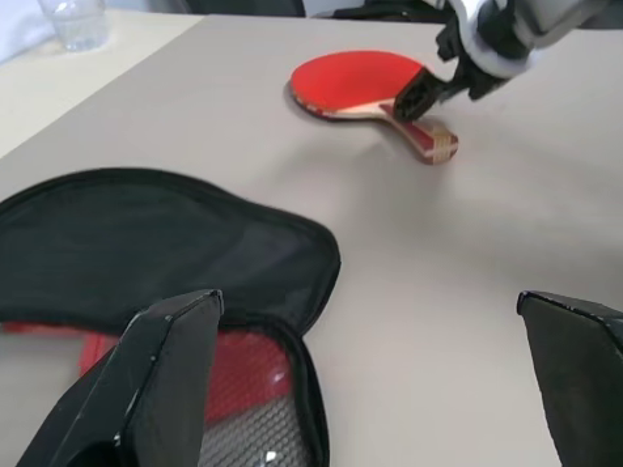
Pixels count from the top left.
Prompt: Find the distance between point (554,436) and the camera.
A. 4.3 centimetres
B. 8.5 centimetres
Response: B

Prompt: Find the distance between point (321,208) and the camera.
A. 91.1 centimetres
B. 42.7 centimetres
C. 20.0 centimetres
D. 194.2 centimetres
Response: B

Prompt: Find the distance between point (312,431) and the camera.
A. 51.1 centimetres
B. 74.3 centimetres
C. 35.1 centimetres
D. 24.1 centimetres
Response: D

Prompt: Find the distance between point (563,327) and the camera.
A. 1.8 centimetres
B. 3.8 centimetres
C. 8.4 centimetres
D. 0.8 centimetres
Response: C

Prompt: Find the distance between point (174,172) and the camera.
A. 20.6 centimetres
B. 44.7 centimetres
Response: B

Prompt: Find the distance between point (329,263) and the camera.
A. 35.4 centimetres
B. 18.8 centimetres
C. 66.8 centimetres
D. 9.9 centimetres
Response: A

